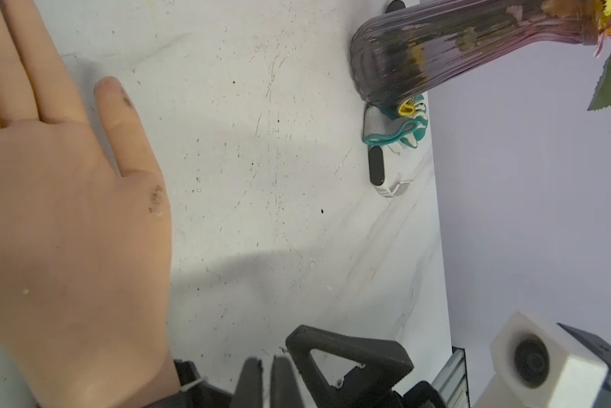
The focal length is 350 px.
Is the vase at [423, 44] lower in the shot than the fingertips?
No.
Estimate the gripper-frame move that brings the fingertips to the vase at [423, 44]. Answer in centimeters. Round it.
Expressed in the hand's own frame, the displacement to the vase at [423, 44] is 17 cm to the right, 4 cm up and 35 cm forward.
